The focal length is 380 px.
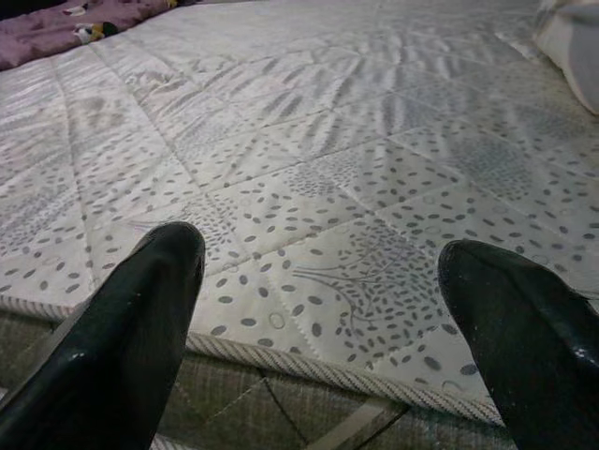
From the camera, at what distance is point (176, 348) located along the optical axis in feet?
0.274

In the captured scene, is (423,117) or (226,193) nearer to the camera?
(226,193)

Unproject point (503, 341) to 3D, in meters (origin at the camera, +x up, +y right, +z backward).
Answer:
(-0.023, 0.040, -0.074)

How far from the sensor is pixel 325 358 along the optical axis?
0.197m

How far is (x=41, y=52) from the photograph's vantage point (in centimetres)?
88.1

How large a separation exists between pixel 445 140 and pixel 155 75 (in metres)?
0.517

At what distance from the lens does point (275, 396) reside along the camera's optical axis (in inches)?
7.66

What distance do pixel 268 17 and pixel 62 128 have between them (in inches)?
29.80

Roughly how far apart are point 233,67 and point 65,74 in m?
0.348

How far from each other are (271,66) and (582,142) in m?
0.466

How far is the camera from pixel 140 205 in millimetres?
325

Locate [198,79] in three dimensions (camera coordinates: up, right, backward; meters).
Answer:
(0.235, -0.167, -0.618)

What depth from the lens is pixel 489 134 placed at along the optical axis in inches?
15.37

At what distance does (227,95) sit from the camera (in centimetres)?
54.0

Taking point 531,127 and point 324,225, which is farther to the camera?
point 531,127

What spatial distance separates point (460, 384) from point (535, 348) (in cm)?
13.3

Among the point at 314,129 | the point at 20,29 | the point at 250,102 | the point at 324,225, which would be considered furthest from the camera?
the point at 20,29

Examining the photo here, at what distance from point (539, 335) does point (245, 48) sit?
2.672ft

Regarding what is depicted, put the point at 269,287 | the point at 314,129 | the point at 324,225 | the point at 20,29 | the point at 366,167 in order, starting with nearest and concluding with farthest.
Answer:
1. the point at 269,287
2. the point at 324,225
3. the point at 366,167
4. the point at 314,129
5. the point at 20,29

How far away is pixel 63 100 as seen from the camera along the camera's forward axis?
59.1 cm

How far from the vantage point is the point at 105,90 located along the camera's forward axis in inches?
24.36

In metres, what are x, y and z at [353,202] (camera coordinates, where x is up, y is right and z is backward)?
(0.017, 0.042, -0.306)

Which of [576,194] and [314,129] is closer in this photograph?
[576,194]
